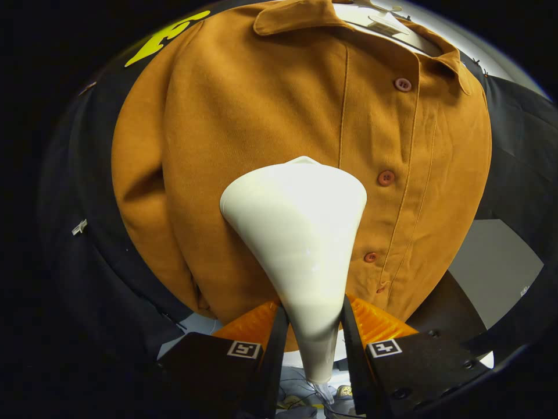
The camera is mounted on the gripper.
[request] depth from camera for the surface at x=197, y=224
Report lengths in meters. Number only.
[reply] 0.136
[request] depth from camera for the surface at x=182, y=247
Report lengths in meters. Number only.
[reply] 0.148
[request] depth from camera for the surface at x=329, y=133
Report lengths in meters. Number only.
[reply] 0.114
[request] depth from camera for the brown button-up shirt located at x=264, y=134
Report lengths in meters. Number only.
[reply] 0.111
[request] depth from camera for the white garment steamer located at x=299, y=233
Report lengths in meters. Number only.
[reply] 0.111
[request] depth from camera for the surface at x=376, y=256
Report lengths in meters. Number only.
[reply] 0.171
